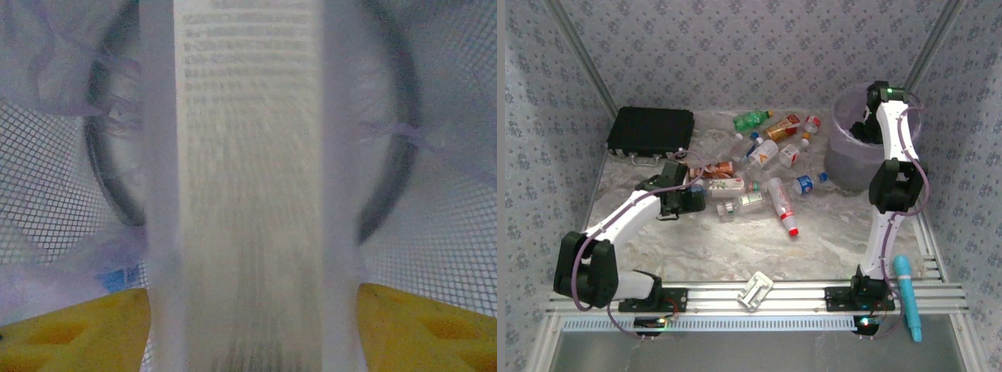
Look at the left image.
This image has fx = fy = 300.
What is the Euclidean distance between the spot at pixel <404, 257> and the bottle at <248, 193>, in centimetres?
About 20.7 centimetres
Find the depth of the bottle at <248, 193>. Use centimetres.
About 8.6 centimetres
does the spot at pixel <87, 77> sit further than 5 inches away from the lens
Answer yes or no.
Yes
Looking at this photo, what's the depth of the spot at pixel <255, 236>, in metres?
About 0.086 metres
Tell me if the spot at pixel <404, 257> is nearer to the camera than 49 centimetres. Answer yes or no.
Yes
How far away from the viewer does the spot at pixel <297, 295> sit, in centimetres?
About 8.6 centimetres
